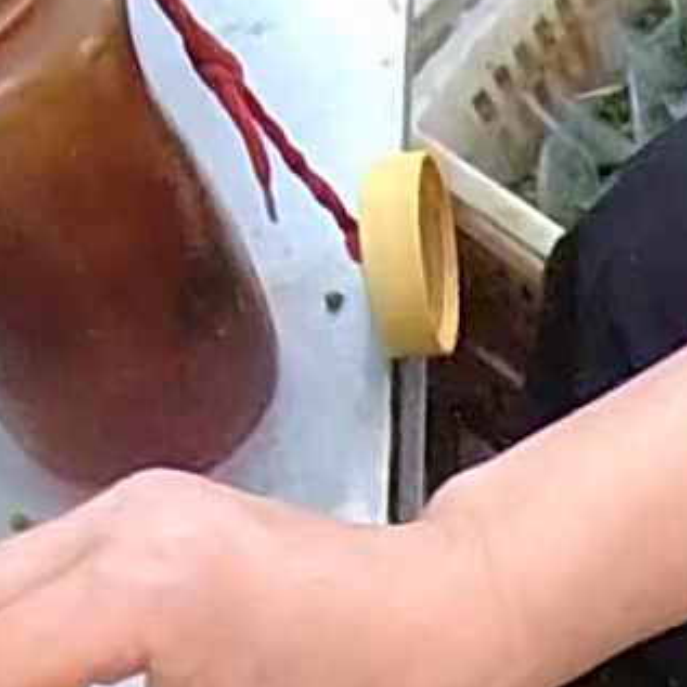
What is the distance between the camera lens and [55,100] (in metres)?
0.365

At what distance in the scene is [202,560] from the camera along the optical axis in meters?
0.283

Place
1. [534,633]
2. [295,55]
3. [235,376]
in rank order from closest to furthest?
[534,633]
[235,376]
[295,55]

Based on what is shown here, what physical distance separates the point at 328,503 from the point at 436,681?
154 mm

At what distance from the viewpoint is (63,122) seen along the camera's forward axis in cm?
37.1

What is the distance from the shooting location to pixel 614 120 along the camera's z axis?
29.99 inches

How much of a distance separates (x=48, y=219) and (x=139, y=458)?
0.285ft

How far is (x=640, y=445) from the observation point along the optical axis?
32.6cm

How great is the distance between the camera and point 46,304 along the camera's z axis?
41.0cm

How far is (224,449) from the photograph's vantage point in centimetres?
45.5

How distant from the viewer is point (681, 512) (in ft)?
1.032

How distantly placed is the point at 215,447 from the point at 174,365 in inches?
1.33

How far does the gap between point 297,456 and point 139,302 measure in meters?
0.076

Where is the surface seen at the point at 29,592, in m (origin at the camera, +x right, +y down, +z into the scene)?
(-0.060, 0.048, 0.285)

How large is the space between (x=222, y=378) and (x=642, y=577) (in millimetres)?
171

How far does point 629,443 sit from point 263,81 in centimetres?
27.3

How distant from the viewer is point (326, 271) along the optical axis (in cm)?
48.4

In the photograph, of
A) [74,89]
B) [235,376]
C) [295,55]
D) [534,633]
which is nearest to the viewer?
[534,633]

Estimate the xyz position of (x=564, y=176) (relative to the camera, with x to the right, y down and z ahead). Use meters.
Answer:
(0.118, -0.089, 0.763)

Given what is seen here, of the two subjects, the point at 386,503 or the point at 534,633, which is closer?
the point at 534,633

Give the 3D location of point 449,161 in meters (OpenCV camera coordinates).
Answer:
(0.051, -0.087, 0.683)

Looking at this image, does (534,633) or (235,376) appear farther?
(235,376)

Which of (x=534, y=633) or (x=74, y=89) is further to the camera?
(x=74, y=89)
